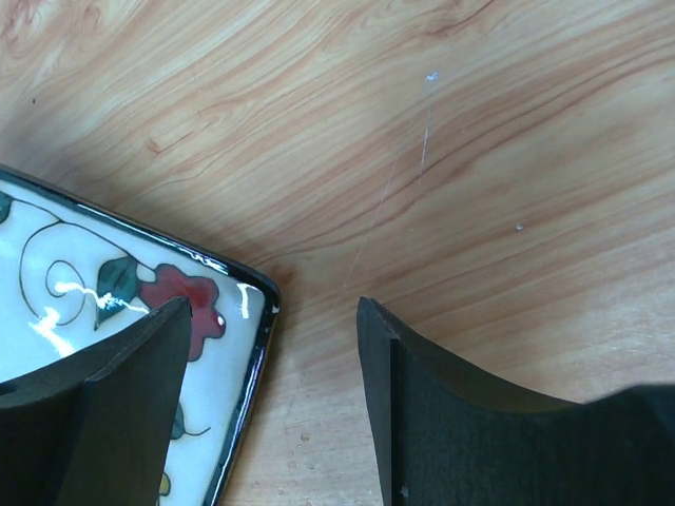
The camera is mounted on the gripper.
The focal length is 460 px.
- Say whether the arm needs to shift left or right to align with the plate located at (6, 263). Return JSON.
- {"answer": "left"}
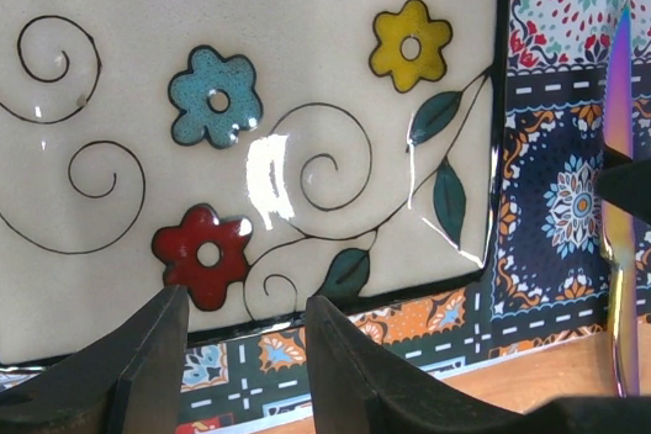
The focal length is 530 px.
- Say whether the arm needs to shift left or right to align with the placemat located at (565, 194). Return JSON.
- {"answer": "right"}
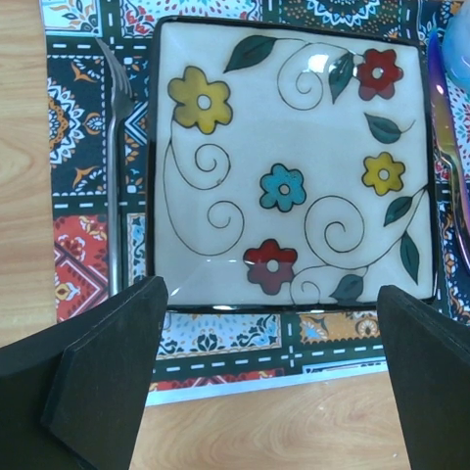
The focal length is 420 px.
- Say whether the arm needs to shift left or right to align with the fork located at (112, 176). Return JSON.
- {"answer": "left"}
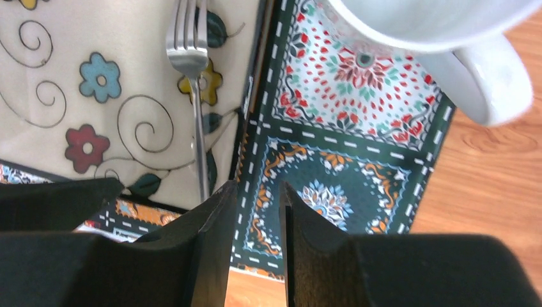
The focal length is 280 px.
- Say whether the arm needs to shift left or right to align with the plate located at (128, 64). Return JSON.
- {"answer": "left"}
